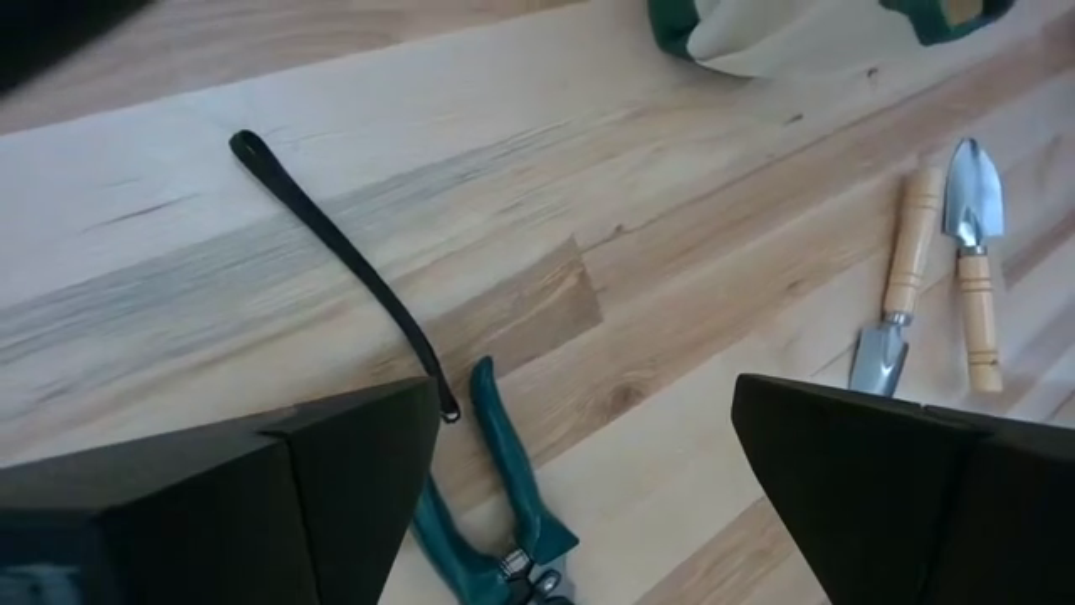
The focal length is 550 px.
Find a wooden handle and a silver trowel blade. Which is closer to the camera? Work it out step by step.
Wooden handle: at (976, 283), depth ≈ 35.8 cm
Silver trowel blade: at (882, 347), depth ≈ 32.5 cm
Depths: 32.5 < 35.8
Closer to the camera: silver trowel blade
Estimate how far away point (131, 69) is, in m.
0.162
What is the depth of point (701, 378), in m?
0.270
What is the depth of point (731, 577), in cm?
28.4
